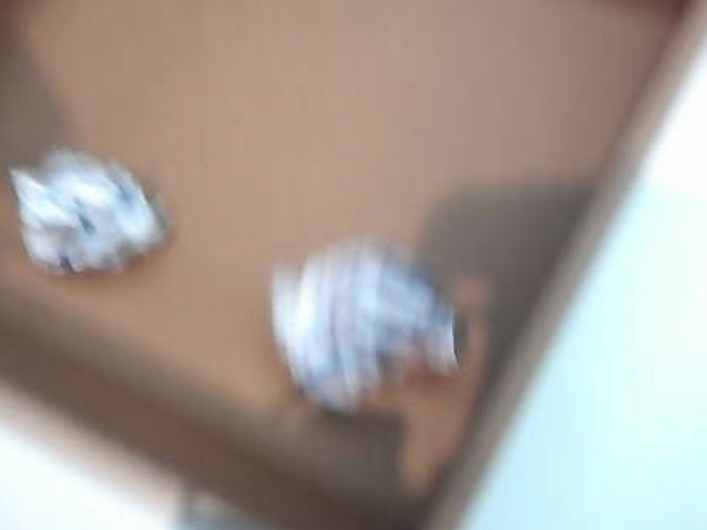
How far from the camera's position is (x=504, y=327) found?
0.21 m

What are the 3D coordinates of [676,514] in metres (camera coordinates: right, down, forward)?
(0.079, 0.062, 0.189)

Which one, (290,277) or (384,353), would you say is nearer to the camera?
(384,353)

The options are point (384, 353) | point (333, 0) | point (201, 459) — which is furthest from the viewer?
point (333, 0)

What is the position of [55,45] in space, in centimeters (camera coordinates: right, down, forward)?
(-10.1, -7.5, 25.4)

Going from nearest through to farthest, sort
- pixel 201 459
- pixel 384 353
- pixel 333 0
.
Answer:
1. pixel 384 353
2. pixel 201 459
3. pixel 333 0

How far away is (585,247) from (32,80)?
0.19 m

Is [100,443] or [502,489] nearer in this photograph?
[502,489]

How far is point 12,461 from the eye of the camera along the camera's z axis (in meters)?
0.22

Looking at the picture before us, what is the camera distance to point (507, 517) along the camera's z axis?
196 mm

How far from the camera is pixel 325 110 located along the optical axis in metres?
0.23

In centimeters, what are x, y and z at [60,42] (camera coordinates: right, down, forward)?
(-10.0, -7.6, 25.4)

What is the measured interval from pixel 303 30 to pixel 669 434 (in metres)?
0.16

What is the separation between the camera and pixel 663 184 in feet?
0.68

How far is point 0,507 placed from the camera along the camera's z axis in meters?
0.22

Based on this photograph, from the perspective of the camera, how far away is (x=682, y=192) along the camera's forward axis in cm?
20.7

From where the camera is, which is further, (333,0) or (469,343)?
(333,0)

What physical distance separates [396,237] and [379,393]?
4.5 cm

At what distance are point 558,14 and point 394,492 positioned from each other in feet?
0.47

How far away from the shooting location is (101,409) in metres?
0.22

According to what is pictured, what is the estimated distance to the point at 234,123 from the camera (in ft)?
0.77

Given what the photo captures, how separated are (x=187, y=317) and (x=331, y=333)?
0.06m

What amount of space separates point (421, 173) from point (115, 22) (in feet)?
0.39
